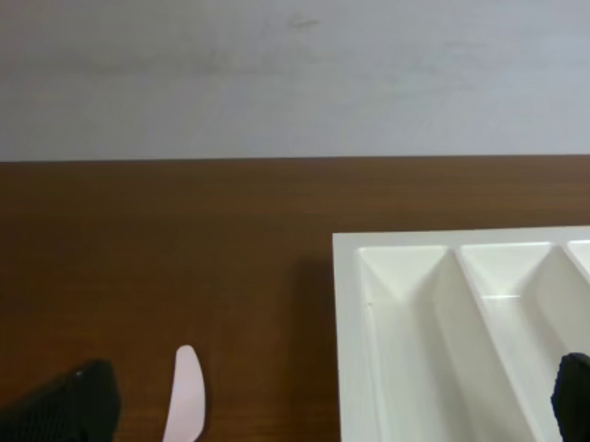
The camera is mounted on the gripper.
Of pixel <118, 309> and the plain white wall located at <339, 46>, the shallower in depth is pixel <118, 309>.
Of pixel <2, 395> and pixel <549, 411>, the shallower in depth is pixel <549, 411>.
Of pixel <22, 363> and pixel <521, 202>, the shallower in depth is pixel <22, 363>.
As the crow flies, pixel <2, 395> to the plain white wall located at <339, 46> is 18.2 inches.
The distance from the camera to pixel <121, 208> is 20.9 inches.
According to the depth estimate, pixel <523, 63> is 21.0 inches from the camera.
